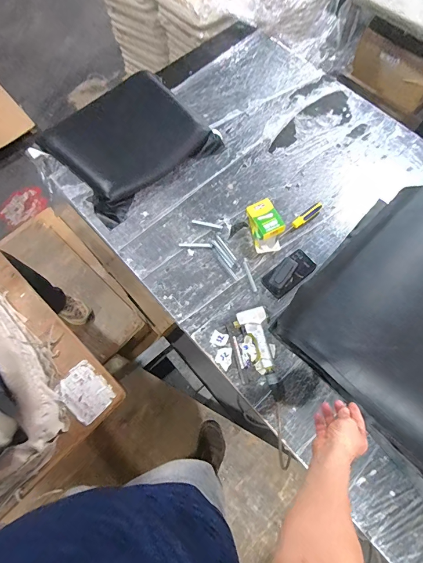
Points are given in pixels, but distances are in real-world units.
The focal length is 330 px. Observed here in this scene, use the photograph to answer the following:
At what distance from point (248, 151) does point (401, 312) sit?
0.745m

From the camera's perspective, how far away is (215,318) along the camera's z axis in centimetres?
96.1

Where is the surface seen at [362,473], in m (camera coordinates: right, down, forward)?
(0.371, 0.473, 0.788)

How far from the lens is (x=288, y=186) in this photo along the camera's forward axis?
3.693 feet

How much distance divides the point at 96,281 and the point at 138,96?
840 mm

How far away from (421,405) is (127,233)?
923mm

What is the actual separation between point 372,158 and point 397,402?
32.86 inches

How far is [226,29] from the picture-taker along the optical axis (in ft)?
4.772

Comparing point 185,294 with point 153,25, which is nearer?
point 185,294

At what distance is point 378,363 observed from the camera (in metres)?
0.711

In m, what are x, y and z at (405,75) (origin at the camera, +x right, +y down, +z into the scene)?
(1.119, -1.182, 1.923)

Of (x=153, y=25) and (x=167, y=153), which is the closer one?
(x=167, y=153)

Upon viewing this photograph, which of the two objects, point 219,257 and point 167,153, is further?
point 167,153

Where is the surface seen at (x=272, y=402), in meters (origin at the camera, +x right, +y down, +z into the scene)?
(0.162, 0.323, 0.867)

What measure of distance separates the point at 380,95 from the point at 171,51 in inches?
50.38

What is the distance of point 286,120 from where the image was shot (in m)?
1.219

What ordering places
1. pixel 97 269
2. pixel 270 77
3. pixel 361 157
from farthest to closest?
pixel 97 269, pixel 270 77, pixel 361 157

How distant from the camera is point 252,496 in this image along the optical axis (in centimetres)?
118.7

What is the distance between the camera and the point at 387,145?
115.4cm

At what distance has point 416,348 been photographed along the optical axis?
0.710 m

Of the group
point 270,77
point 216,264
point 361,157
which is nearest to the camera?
point 216,264

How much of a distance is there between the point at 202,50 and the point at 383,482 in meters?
1.630

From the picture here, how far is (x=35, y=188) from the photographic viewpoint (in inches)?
82.68
